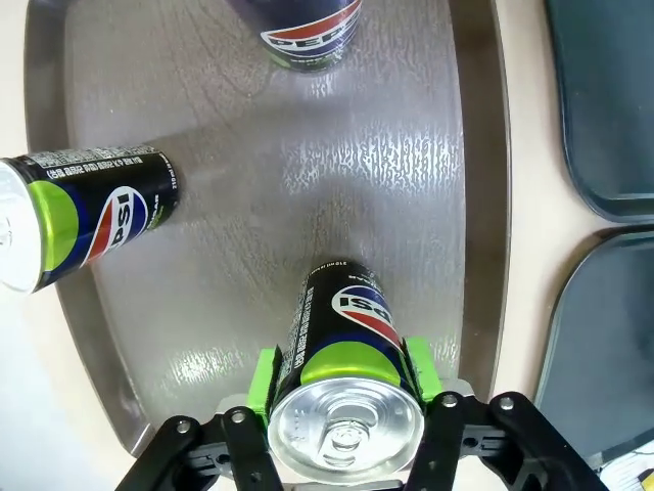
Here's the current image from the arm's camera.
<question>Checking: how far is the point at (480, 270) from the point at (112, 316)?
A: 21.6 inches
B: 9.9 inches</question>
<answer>B</answer>
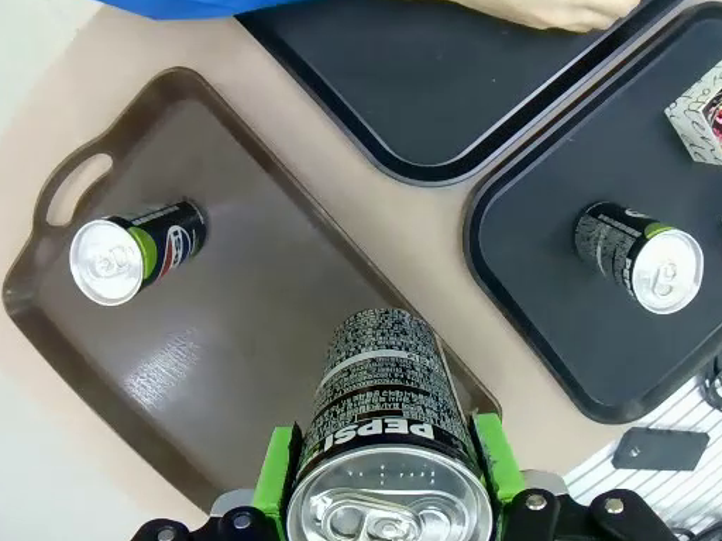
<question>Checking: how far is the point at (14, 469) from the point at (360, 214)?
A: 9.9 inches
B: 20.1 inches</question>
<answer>B</answer>
